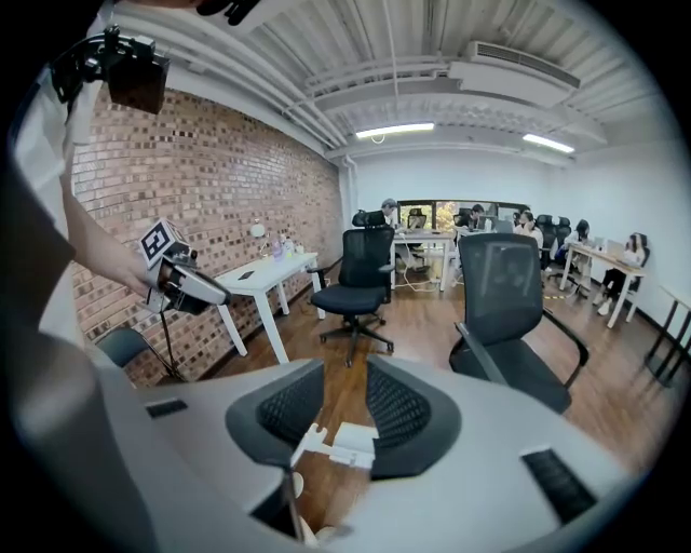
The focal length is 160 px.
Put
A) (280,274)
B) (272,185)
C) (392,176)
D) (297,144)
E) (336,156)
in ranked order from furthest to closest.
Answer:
(392,176)
(336,156)
(297,144)
(272,185)
(280,274)

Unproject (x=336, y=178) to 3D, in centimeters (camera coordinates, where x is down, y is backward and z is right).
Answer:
(-233.6, -360.0, -21.1)

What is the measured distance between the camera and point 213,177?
1.03 meters

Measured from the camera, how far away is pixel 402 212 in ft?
12.14

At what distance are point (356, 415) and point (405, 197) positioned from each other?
4.03 m

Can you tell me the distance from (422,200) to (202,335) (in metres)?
4.51

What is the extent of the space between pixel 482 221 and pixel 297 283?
307.8 cm

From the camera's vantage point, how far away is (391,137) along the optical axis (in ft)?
8.38

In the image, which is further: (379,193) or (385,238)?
(379,193)

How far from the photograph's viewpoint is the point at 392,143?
258.1 cm

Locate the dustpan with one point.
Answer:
(348, 443)

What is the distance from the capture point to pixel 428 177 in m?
3.17

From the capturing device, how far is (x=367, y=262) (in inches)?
56.84

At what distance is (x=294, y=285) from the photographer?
224.1 centimetres

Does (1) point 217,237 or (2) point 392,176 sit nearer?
(1) point 217,237

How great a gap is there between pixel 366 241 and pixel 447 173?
3292 mm

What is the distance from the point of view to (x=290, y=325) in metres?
1.72

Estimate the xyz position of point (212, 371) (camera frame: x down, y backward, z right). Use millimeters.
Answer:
(829, -1045, -1145)
